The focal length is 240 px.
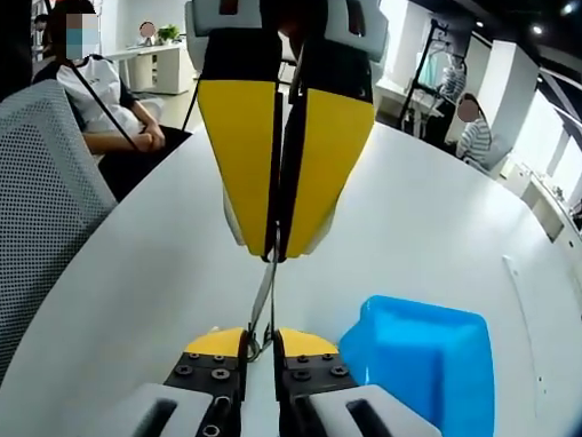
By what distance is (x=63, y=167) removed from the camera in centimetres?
14.7

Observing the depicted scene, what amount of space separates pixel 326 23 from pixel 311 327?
7.10 inches

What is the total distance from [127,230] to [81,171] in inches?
3.15

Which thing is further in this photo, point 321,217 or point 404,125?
point 404,125

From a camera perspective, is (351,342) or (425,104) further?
(425,104)

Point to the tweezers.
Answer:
(264, 298)

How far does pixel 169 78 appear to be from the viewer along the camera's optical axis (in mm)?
2553

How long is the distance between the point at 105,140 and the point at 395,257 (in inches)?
31.47

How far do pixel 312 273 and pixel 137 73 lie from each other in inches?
147.65

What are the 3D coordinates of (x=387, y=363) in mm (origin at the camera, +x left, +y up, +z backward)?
(-77, -109, -151)

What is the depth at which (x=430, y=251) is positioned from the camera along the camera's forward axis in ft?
0.869

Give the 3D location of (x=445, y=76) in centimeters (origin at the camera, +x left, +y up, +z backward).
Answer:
(-125.9, 110.8, -137.5)

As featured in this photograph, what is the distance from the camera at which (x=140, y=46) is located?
2315 mm

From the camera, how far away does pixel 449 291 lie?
223 millimetres

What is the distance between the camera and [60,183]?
146mm

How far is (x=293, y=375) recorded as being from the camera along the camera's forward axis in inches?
2.70

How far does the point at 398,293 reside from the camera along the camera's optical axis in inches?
8.17

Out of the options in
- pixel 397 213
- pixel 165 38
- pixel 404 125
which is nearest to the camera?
pixel 397 213
